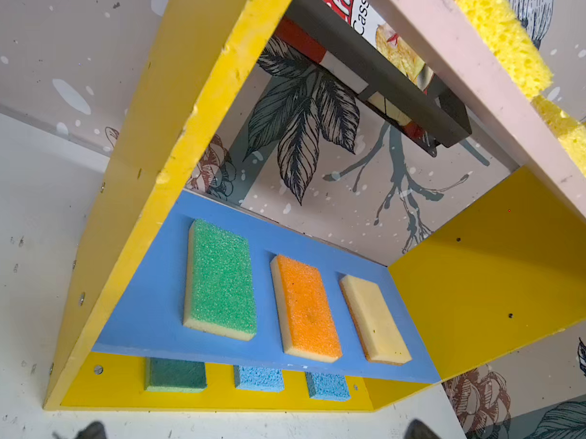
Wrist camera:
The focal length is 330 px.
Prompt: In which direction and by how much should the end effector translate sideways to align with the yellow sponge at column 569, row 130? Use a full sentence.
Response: Compared with the fingertips, the yellow sponge at column 569, row 130 sits off to the side by 19 cm to the right.

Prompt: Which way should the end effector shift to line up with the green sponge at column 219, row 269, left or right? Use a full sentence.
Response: For alignment with the green sponge at column 219, row 269, the direction of travel is left.

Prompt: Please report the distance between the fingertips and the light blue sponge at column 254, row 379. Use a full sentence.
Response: The distance from the fingertips to the light blue sponge at column 254, row 379 is 37 cm.

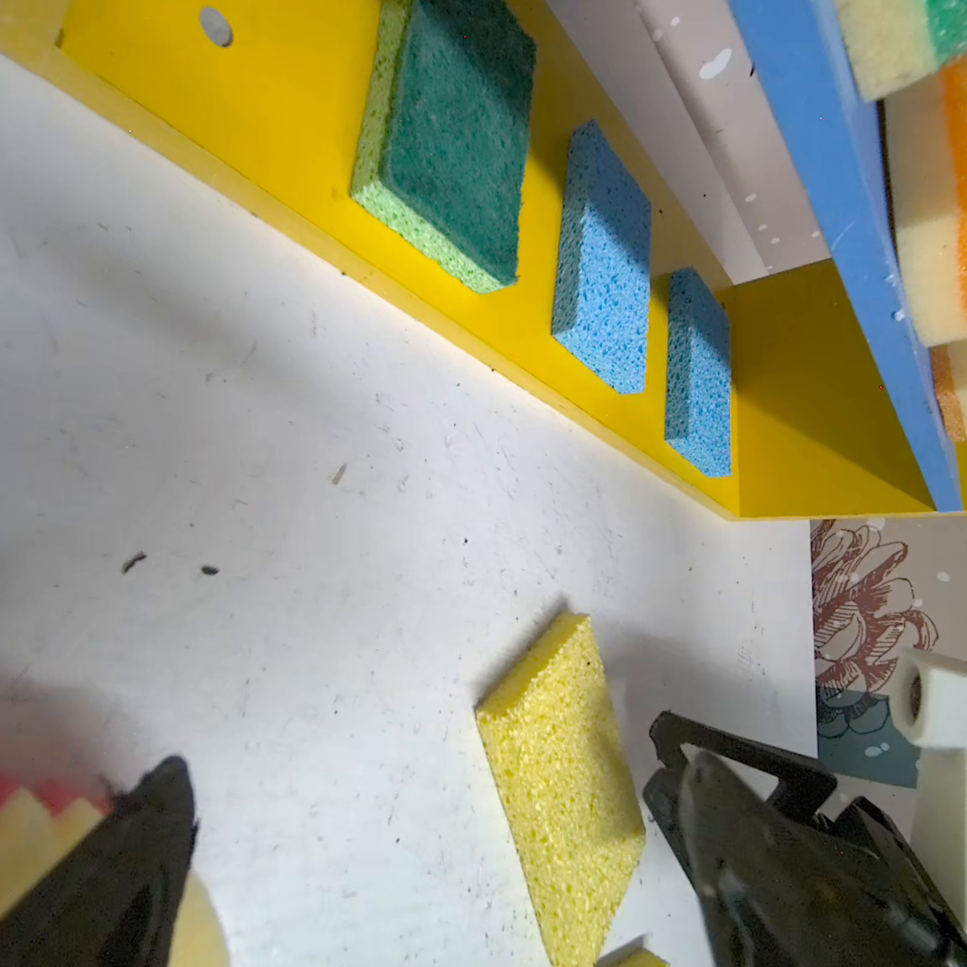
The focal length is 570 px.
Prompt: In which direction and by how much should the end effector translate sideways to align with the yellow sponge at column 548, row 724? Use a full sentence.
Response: Compared with the fingertips, the yellow sponge at column 548, row 724 sits off to the side by 5 cm to the right.

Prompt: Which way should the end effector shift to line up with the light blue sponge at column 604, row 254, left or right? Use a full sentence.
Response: For alignment with the light blue sponge at column 604, row 254, the direction of travel is right.

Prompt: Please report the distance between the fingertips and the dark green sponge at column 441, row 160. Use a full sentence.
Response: The distance from the fingertips to the dark green sponge at column 441, row 160 is 18 cm.

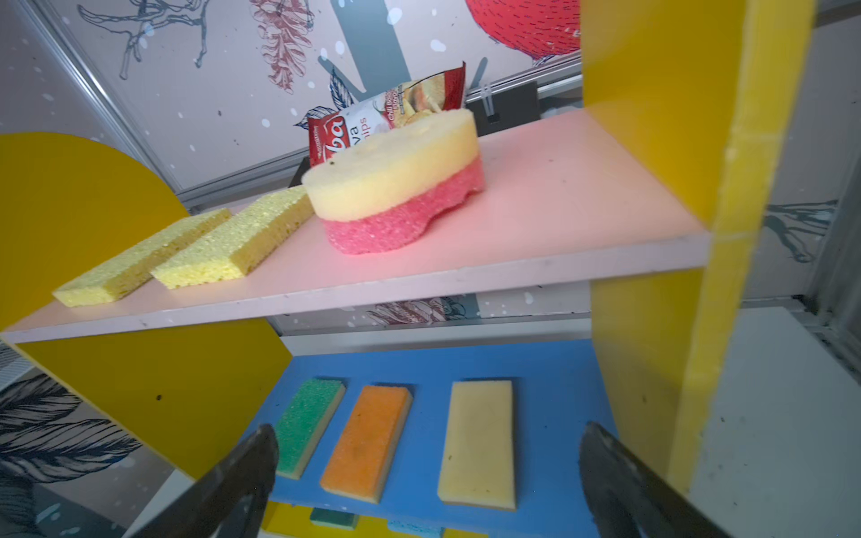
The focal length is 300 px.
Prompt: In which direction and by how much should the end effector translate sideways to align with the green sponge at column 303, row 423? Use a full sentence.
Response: Compared with the fingertips, the green sponge at column 303, row 423 sits off to the side by 16 cm to the left.

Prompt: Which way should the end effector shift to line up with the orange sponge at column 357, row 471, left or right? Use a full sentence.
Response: For alignment with the orange sponge at column 357, row 471, the direction of travel is left.

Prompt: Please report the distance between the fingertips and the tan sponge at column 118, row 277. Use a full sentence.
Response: The distance from the fingertips to the tan sponge at column 118, row 277 is 27 cm.

